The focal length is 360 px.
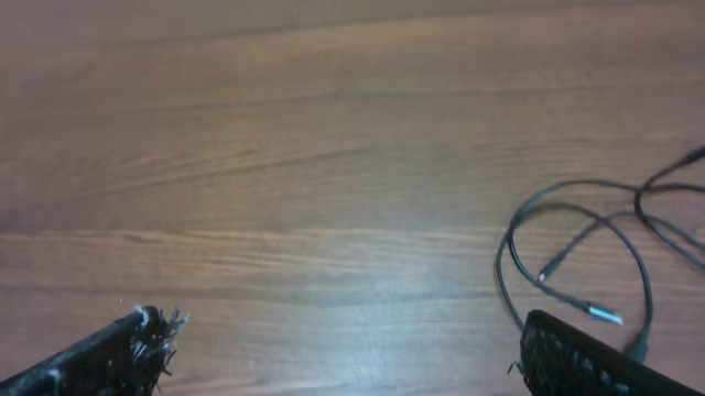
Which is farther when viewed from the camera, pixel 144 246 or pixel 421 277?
pixel 144 246

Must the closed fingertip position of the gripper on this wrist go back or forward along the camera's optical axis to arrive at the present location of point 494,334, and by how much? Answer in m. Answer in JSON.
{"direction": "forward", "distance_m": 0.260}

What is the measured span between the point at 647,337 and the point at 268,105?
1.728 ft

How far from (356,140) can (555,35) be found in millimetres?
342

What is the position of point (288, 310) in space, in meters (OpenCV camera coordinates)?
(-0.067, 0.126, 0.393)

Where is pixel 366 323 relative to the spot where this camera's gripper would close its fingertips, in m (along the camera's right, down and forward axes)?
(0.018, 0.100, 0.281)

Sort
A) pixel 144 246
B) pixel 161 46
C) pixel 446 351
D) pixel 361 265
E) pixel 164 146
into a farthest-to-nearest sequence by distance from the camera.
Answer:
pixel 161 46 > pixel 164 146 > pixel 144 246 > pixel 361 265 > pixel 446 351

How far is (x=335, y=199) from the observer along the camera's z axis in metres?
0.448

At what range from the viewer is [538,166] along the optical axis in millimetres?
432

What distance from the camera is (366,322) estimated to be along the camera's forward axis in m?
0.376

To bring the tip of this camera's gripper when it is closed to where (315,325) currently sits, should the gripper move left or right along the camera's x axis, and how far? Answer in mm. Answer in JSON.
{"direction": "left", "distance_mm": 36}

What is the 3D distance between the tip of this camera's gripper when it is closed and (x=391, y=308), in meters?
0.301

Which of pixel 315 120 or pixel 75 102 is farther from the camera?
pixel 75 102

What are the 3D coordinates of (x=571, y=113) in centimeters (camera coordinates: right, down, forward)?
(28.8, -10.7, 46.1)

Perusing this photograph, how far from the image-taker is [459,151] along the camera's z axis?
457 millimetres

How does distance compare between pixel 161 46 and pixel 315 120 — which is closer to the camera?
pixel 315 120

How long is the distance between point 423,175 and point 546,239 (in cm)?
15.5

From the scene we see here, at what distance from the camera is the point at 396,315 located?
1.232 feet

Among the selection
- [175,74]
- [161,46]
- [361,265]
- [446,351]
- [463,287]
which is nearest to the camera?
[446,351]

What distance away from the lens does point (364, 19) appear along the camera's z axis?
59.1 cm

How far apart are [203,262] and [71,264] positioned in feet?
0.597

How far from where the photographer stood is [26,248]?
47.5 centimetres

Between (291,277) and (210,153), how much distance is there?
225 millimetres

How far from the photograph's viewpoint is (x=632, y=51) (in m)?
0.494

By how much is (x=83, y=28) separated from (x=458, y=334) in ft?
2.575

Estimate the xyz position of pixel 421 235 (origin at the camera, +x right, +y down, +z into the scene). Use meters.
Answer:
(0.083, 0.046, 0.412)

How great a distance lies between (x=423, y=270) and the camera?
39.4 centimetres
